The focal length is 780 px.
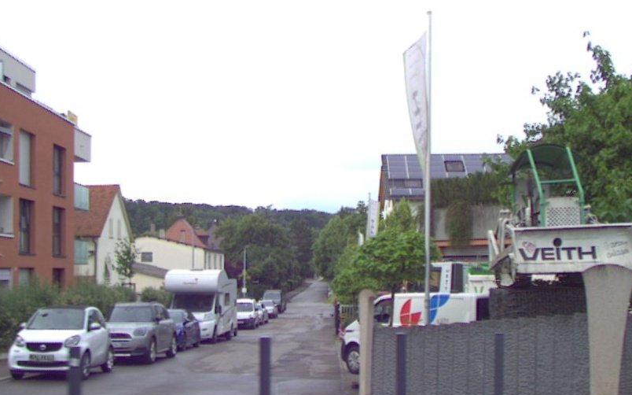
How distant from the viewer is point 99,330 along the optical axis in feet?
55.9

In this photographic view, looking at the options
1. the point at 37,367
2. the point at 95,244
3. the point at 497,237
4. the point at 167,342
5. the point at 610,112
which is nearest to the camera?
the point at 497,237

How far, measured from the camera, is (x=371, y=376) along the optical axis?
40.0 ft

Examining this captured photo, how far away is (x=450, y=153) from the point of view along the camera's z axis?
7134 centimetres

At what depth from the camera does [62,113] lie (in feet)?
128

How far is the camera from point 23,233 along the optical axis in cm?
3361

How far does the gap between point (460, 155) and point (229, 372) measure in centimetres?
5540

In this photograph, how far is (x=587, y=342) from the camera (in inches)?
384

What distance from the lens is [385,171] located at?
226 ft

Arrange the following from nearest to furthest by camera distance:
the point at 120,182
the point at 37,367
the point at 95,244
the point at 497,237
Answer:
the point at 497,237
the point at 37,367
the point at 95,244
the point at 120,182

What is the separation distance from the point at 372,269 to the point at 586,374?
586 cm

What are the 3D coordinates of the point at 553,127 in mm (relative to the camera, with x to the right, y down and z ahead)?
(4533, -1250, 15728)

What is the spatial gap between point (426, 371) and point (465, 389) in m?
0.70

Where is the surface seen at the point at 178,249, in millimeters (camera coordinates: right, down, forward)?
(-13570, 4919, 75542)

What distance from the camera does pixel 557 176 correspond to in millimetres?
13902

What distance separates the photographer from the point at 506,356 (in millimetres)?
8979

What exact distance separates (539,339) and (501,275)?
12.1ft

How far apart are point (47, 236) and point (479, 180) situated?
63.3 feet

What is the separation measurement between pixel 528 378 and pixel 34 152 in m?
28.5

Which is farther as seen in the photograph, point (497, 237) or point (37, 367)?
point (37, 367)

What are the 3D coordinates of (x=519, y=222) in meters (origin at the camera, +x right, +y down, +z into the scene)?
(3.29, 0.41, 13.16)

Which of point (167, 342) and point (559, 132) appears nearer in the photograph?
point (559, 132)

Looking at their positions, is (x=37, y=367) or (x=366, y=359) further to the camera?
(x=37, y=367)
